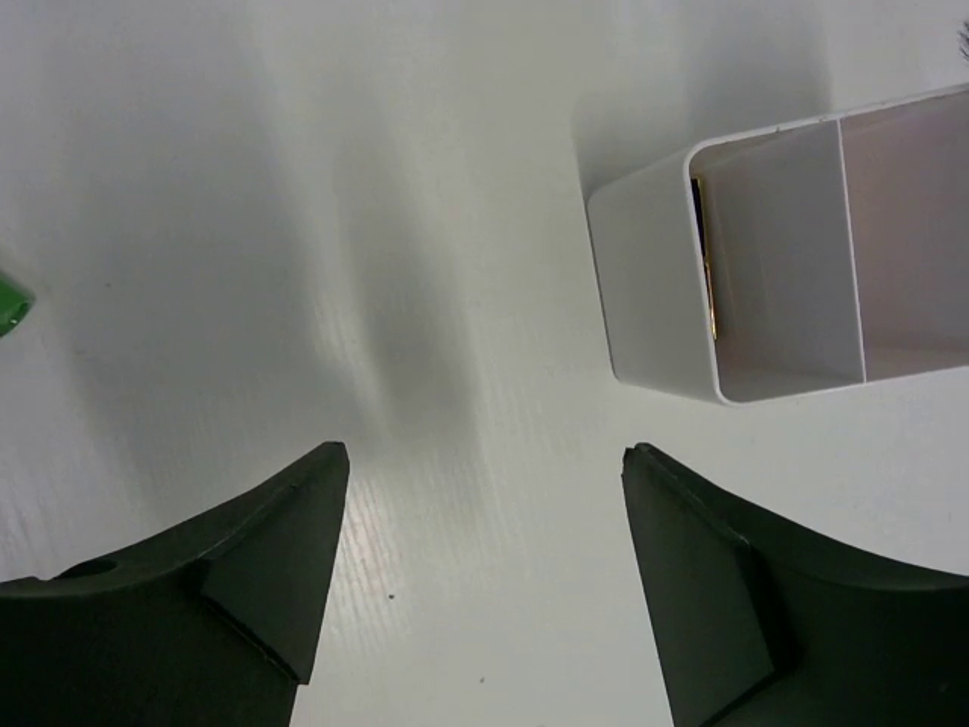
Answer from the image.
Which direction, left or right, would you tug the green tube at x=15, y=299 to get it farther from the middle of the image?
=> Left
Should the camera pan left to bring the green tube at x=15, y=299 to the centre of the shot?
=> Yes
